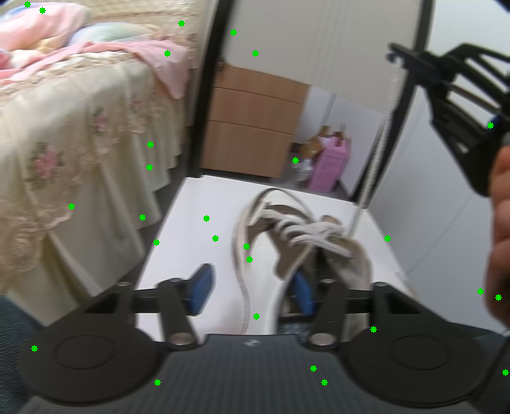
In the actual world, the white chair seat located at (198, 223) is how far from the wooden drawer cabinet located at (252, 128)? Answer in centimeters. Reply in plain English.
~74.8 centimetres

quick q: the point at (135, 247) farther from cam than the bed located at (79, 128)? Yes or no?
yes

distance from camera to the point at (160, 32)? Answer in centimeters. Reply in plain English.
I'd estimate 79.3 centimetres.

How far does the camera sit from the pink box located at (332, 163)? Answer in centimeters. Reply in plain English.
Estimated at 111.3 centimetres.

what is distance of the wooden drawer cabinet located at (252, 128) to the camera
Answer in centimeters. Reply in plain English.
It's roughly 95.3 centimetres from the lens.

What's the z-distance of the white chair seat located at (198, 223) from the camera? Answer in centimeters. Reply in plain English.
Roughly 30.7 centimetres.

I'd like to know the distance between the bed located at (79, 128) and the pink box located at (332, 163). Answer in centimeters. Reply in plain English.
Estimated: 107.5 centimetres.

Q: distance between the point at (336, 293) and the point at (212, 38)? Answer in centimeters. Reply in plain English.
roughly 33.8 centimetres

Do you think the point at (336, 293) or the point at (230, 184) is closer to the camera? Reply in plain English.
I'd say the point at (336, 293).

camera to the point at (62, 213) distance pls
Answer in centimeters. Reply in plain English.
About 22.0 centimetres.

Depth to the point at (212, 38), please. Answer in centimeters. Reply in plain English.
Close to 26.3 centimetres.

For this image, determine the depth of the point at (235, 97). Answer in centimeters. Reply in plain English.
Somewhere near 85.9 centimetres.

